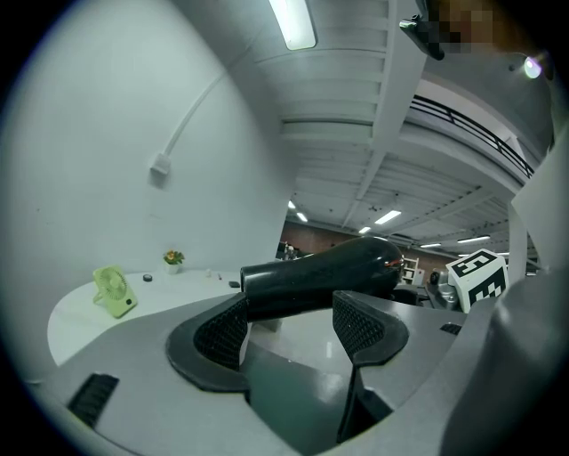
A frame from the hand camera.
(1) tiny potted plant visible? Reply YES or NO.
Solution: YES
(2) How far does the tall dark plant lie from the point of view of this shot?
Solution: not in the image
